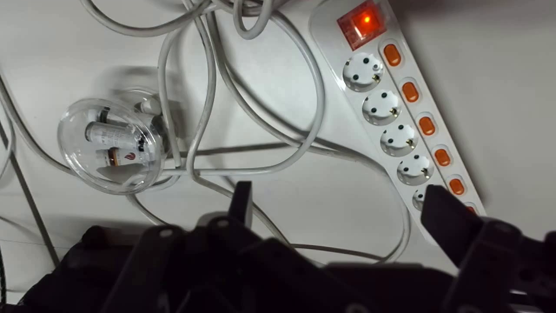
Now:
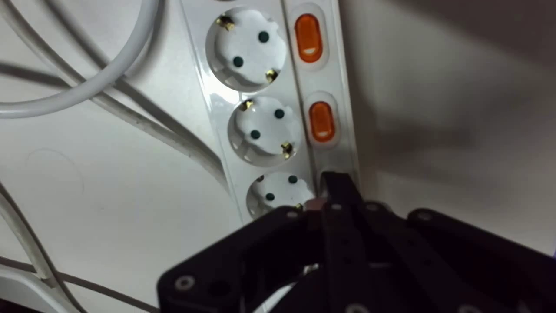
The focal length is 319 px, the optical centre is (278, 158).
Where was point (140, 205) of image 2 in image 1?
[330, 195]
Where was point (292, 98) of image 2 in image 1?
[410, 120]
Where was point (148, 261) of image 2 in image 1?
[340, 224]
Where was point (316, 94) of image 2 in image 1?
[421, 114]
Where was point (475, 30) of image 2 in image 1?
[498, 46]
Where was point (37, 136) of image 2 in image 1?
[271, 175]
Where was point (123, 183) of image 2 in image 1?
[319, 186]
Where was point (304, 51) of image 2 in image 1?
[410, 98]
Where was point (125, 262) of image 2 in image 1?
[328, 228]
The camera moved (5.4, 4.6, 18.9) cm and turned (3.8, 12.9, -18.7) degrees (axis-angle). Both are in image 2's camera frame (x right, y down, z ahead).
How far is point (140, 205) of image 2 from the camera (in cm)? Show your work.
In image 1: (330, 195)
Lens distortion: small
Corrected for the turn = (330, 195) rotated by (-3.8, -12.9, 18.7) degrees = (241, 219)
Shift in x = 241 − 140 = 101 px
Pixels from centre = 241 − 278 = -37 px
Depth = (focal length × move right − pixels from centre × move ahead) / shift = (319 × 5.4 − (-37) × 18.9) / 101 = (1722.6 − (-699.3)) / 101 = 2421.9 / 101 = 24.0 cm
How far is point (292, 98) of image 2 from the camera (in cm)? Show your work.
In image 1: (410, 120)
Lens distortion: small
Corrected for the turn = (410, 120) rotated by (-3.8, -12.9, 18.7) degrees = (334, 173)
Shift in y = 173 − 98 = 75 px
Pixels from centre = 173 − 158 = 15 px
Depth = (focal length × move down − pixels from centre × move ahead) / shift = (319 × 4.6 − 15 × 18.9) / 75 = (1467.4 − 283.5) / 75 = 1183.9 / 75 = 15.8 cm
